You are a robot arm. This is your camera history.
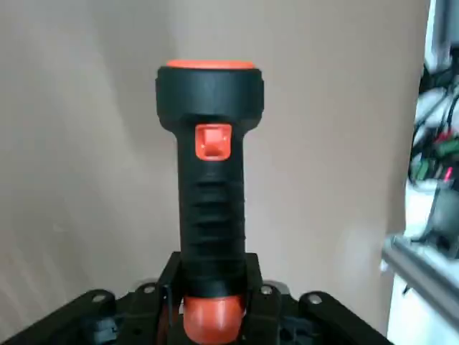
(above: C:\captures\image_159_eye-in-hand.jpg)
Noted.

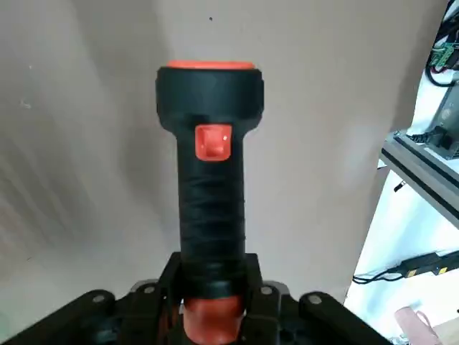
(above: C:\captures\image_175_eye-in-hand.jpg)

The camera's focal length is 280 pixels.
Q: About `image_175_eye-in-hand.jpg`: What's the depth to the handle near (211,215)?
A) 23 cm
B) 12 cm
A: B) 12 cm
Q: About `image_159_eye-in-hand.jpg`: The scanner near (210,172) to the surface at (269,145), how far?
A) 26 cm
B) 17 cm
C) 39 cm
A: A) 26 cm
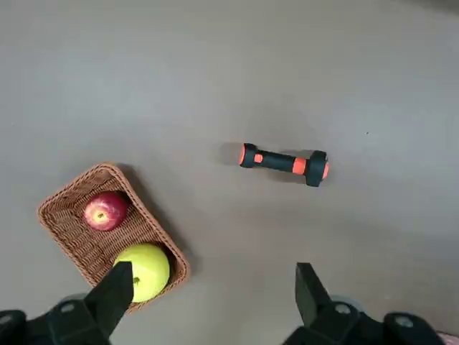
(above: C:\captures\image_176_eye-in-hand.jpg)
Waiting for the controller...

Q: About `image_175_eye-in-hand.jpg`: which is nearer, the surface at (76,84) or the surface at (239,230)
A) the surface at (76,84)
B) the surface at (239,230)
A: B) the surface at (239,230)
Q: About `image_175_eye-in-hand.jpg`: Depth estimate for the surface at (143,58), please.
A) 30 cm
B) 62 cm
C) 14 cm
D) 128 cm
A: A) 30 cm
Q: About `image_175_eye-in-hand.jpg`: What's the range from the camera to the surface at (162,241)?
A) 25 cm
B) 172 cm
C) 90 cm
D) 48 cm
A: D) 48 cm
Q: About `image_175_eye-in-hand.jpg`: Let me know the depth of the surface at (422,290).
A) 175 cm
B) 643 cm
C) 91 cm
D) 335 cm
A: C) 91 cm
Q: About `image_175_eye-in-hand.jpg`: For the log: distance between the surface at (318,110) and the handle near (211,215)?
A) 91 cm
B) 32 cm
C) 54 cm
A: B) 32 cm
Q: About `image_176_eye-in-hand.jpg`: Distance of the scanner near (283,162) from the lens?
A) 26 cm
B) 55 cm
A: B) 55 cm
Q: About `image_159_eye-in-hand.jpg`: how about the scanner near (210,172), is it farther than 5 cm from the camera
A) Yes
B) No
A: A) Yes
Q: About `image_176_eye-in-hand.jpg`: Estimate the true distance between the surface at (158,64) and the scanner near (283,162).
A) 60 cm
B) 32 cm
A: B) 32 cm
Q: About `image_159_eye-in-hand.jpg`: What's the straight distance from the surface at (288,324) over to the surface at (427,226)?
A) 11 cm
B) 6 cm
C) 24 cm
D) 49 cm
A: D) 49 cm
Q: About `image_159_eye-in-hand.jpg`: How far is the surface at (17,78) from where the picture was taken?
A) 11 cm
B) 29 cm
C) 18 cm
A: B) 29 cm
